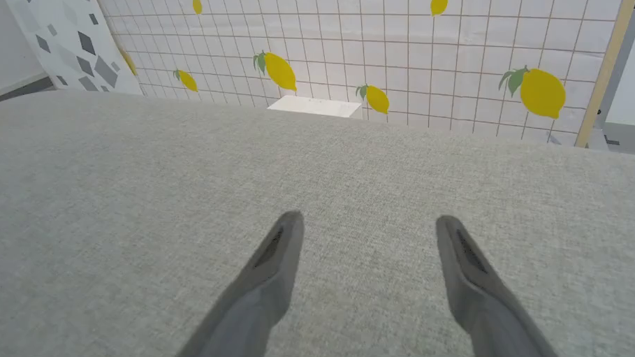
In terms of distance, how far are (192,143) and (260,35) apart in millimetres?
677

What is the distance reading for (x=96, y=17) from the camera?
1.09 metres

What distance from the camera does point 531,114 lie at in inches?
25.29

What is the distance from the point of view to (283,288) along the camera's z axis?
0.09m

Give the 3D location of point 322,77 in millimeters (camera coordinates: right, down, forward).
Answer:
(14, -239, 835)

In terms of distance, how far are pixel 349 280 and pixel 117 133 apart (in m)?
0.24

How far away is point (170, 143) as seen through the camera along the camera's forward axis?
25.6cm

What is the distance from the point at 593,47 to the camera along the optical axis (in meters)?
0.53

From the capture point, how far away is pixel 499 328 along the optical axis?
0.07m

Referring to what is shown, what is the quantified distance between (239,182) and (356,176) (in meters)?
0.07

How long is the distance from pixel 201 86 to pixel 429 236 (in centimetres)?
102.7

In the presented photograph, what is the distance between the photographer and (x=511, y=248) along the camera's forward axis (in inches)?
5.25

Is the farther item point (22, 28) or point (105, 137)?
point (22, 28)

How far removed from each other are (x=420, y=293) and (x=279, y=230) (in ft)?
0.20

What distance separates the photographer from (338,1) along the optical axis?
71.0cm

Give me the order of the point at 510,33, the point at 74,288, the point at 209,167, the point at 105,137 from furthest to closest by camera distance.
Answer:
1. the point at 510,33
2. the point at 105,137
3. the point at 209,167
4. the point at 74,288

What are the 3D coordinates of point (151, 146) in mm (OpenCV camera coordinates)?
(-116, -22, 257)

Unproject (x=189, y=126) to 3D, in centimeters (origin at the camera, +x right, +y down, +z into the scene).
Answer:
(-9.9, -4.1, 28.2)

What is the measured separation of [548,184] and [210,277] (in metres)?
0.17

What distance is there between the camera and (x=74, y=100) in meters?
0.39

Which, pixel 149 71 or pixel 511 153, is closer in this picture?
pixel 511 153

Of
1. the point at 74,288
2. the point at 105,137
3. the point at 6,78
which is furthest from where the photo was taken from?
the point at 6,78

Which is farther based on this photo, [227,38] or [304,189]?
[227,38]
